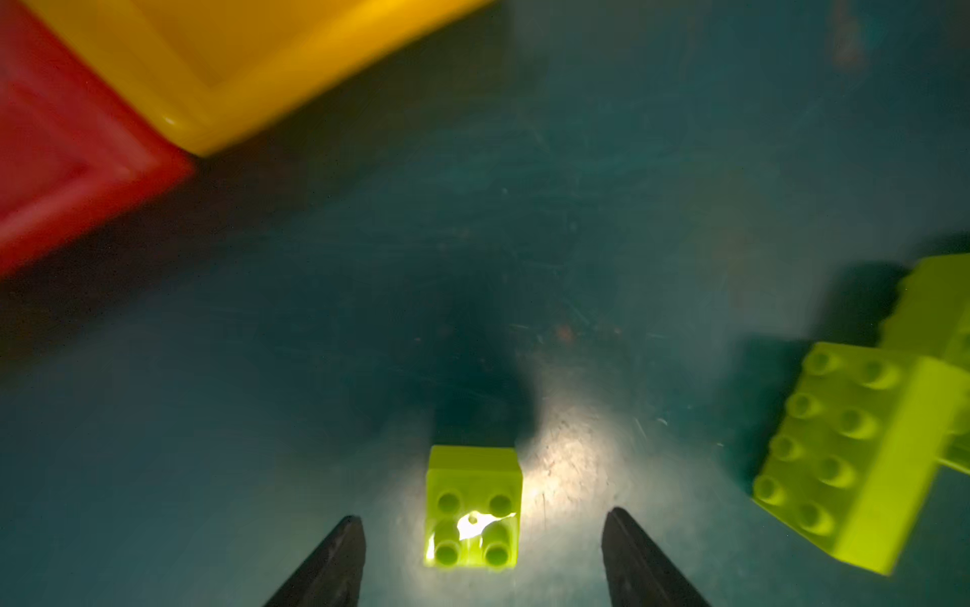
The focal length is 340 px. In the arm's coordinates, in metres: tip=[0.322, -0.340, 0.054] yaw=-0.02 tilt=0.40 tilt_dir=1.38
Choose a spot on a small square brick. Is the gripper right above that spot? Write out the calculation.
Small square brick: pixel (473, 472)
Spot straight below the gripper: (479, 489)
Offset right in the image ≈ -0.001 m
Offset up in the image ≈ 0.004 m
Image right, in the arm's axes = (cos(yaw), sin(yaw)) = (cos(-0.02), sin(-0.02)) = (1.000, -0.020)
Image up, in the arm's axes = (-sin(yaw), cos(yaw)) = (0.020, 1.000)
Move = offset right × image right + offset up × image up = -0.001 × (1.000, -0.020) + 0.004 × (0.020, 1.000) = (-0.001, 0.004) m
Target = tip + move = (0.322, -0.340) + (-0.001, 0.004) = (0.321, -0.336) m
Length of the move = √((-0.001)² + 0.004²) = 0.004 m
Lined up (within 0.02 m)? 0.004 < 0.02, so yes
